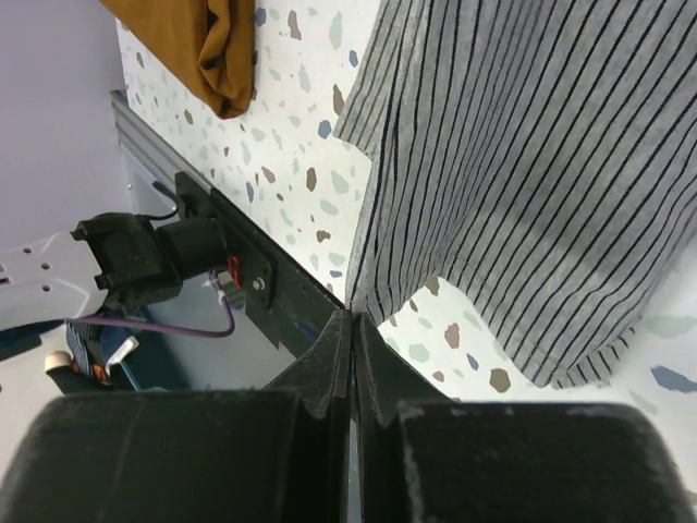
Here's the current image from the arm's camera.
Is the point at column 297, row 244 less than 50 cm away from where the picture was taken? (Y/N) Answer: Y
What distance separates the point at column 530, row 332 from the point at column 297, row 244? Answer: Approximately 22.2 cm
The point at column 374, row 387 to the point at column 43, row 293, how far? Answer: Approximately 35.1 cm
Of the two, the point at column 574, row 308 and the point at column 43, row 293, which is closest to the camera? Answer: The point at column 574, row 308
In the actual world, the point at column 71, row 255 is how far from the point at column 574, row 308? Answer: Approximately 37.3 cm
